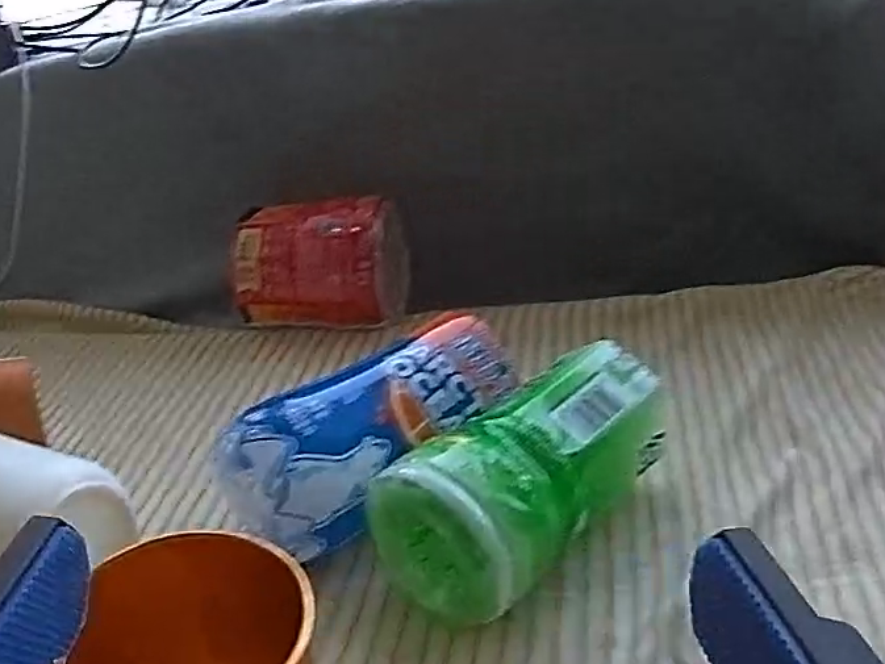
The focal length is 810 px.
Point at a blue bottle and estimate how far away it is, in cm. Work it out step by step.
Location: (353, 434)
Opposite edges: (230, 507), (516, 377)
Size in the image = √((516 - 230)² + (507 - 377)²) = 314 px
Physical size ≈ 13.0 cm
Depth = focal length · physical size / size in the image = 810 · 13.0 / 314 = 33.5 cm
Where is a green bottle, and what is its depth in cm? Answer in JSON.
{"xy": [510, 487], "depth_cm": 25.8}
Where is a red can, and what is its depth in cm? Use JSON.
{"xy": [322, 259], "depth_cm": 47.7}
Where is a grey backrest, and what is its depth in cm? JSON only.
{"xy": [510, 112], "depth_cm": 48.8}
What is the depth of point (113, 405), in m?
0.464
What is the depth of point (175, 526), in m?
0.353
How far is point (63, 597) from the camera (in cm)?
10.1
